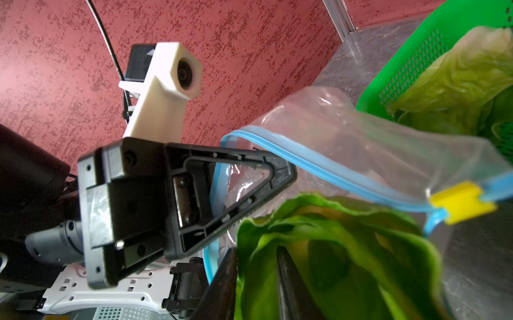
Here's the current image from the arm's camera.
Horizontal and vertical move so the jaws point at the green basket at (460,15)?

0.317 metres to the right and 0.147 metres up

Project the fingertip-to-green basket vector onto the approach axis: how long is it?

0.278 metres

